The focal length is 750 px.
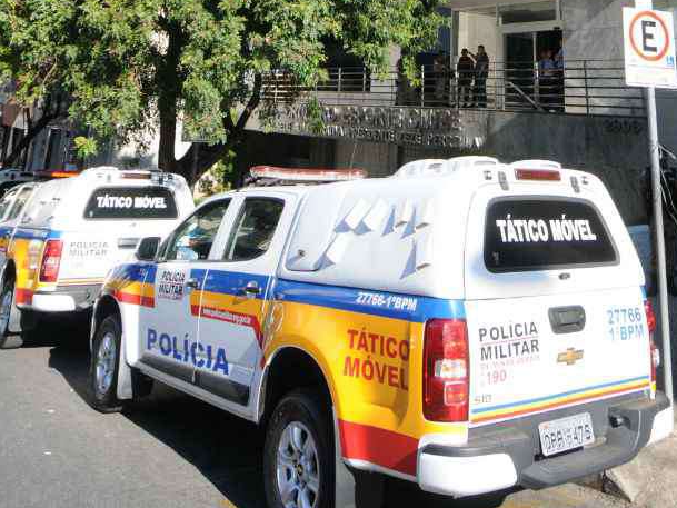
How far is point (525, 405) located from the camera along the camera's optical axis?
3673 mm

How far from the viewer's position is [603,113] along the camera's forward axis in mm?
14824

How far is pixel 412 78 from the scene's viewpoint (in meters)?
14.4

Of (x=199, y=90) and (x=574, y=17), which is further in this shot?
(x=574, y=17)

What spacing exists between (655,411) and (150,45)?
1017cm

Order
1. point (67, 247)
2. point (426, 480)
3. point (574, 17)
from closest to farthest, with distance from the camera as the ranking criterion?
point (426, 480)
point (67, 247)
point (574, 17)

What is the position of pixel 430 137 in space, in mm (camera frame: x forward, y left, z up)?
(16982, -2095, 2647)

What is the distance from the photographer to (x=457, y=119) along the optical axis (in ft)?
53.3

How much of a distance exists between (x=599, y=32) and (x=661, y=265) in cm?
1271

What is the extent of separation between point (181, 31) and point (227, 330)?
808 cm

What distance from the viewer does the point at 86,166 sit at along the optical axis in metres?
29.6

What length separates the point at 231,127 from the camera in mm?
14672

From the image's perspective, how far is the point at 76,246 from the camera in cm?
825

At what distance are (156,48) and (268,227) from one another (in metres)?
8.52

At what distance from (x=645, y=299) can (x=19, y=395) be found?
5774 mm

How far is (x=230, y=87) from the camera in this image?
1177 centimetres

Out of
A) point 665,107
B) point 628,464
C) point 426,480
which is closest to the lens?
point 426,480

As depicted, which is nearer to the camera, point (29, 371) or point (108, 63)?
point (29, 371)

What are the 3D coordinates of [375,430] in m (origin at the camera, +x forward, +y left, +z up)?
(3.67, -0.18, -0.87)

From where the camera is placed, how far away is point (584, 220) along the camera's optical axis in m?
4.28

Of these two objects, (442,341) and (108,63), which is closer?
(442,341)

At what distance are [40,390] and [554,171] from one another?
18.3 feet

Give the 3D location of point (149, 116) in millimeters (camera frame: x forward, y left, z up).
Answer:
(13032, 3241, 2367)
